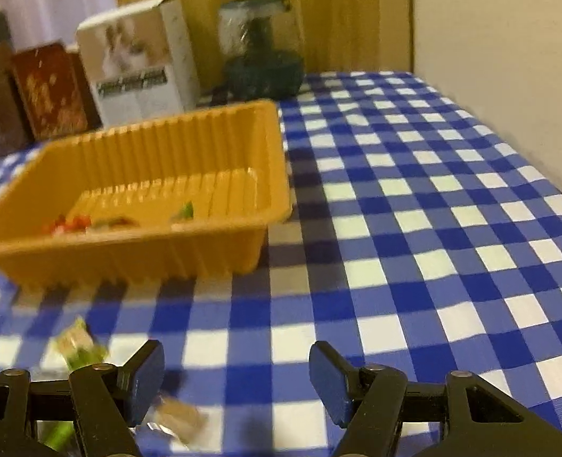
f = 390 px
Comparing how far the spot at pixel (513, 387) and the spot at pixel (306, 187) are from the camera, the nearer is the spot at pixel (513, 387).
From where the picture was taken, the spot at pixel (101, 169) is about forty-two centimetres away.
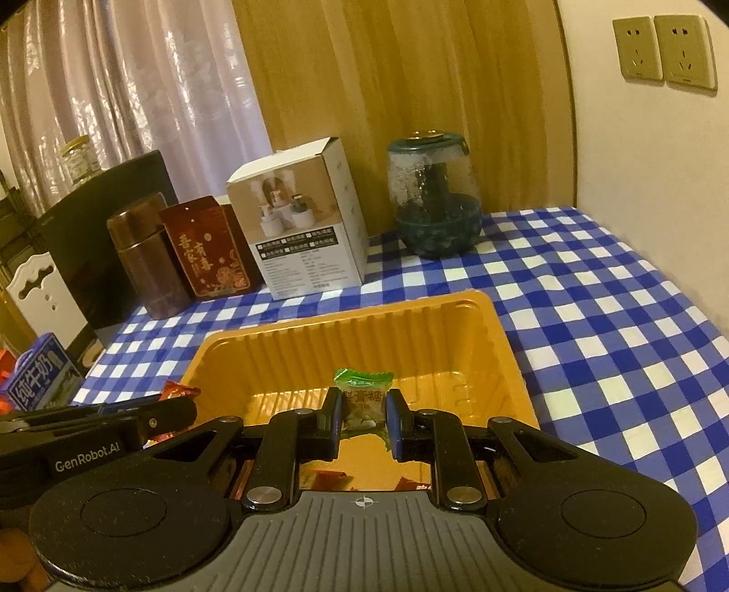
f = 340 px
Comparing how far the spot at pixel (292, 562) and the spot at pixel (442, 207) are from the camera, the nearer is the spot at pixel (292, 562).
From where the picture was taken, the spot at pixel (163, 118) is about one hundred thirteen centimetres away.
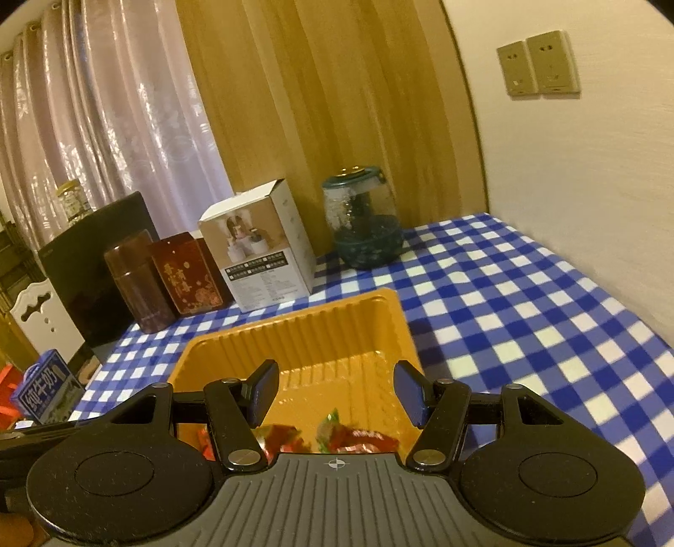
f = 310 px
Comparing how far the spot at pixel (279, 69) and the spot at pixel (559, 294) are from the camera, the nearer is the spot at pixel (559, 294).
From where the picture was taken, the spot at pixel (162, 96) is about one hundred fourteen centimetres away.
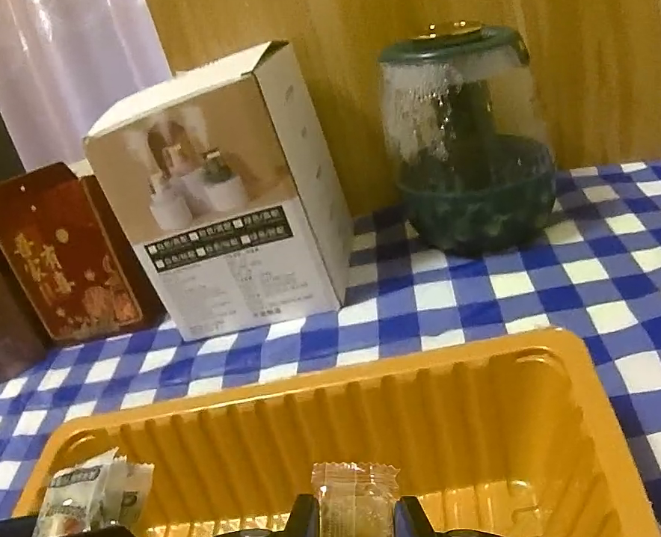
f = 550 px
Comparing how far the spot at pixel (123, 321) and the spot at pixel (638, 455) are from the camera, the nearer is the spot at pixel (638, 455).
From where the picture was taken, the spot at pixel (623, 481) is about fifteen centimetres away.
